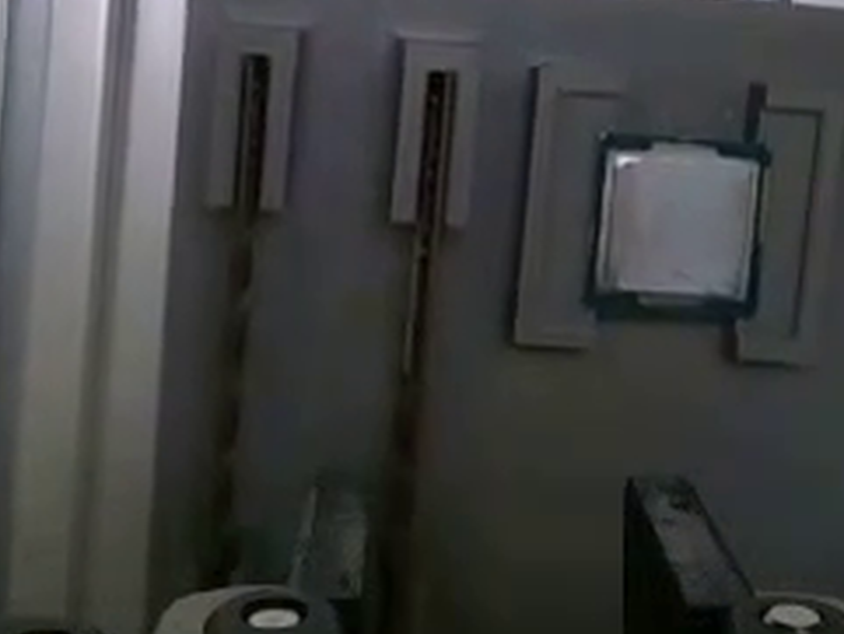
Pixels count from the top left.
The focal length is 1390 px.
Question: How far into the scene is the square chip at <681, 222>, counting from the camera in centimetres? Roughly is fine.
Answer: 28 centimeters, roughly.

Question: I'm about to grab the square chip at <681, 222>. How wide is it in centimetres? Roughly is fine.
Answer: Approximately 3 centimeters.

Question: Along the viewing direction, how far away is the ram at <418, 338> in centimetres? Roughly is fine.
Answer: Roughly 29 centimeters.

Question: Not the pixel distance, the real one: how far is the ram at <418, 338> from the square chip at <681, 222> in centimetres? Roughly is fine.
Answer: That's roughly 6 centimeters.

